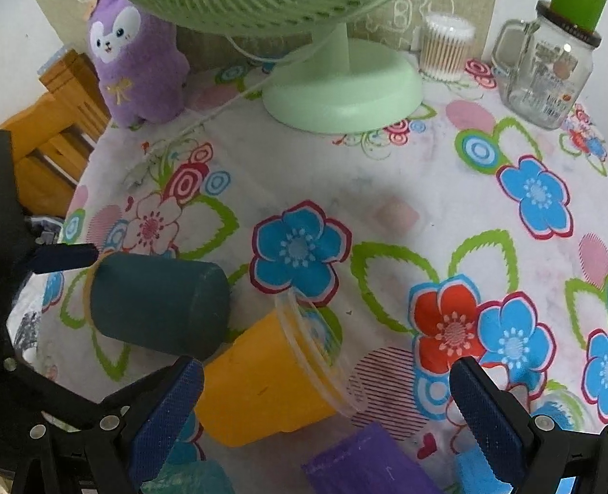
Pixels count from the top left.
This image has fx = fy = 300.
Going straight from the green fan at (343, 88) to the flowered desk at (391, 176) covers 0.106 meters.
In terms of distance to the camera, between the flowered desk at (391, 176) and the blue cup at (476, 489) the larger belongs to the flowered desk.
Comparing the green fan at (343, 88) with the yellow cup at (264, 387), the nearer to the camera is the yellow cup.
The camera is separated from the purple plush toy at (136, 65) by 0.250 meters.
